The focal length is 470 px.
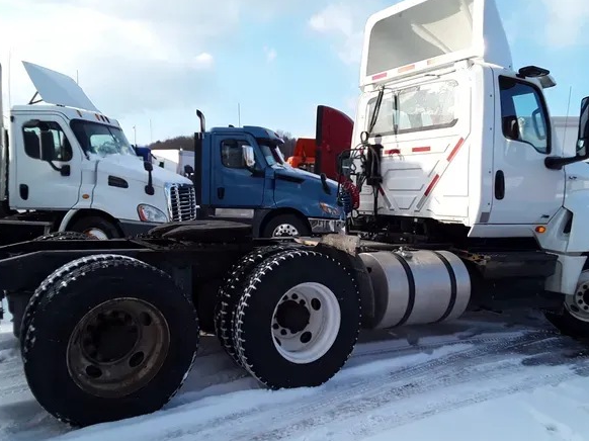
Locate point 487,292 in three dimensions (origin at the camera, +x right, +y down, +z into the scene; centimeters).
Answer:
(202, 76, 487)

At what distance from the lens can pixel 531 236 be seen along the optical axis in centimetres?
519

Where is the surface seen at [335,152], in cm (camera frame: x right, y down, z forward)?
(95, -158, 1088)

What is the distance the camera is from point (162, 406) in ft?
10.6

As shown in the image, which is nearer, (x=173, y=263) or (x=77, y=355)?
(x=77, y=355)

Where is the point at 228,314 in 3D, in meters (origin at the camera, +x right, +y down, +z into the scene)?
(-0.50, 0.71, 3.59)

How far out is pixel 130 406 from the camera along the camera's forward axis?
3.10 meters

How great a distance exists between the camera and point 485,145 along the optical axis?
15.0 ft

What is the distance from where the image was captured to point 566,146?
1033 centimetres

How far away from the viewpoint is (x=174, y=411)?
3.25 m

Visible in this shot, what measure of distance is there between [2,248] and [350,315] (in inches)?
111

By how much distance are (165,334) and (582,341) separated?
183 inches

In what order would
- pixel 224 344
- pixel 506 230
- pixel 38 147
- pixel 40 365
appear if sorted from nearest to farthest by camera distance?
pixel 40 365 < pixel 224 344 < pixel 506 230 < pixel 38 147

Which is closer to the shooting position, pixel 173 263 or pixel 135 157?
pixel 173 263

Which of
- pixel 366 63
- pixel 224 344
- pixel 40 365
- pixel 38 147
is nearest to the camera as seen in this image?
pixel 40 365

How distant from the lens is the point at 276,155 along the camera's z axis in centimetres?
1069

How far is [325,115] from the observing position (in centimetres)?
1043

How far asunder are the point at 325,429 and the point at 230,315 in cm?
106

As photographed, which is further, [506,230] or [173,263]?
[506,230]

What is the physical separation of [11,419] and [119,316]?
945 millimetres

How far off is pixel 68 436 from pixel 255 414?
1166mm

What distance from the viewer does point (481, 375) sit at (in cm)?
407

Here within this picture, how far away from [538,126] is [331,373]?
346 centimetres
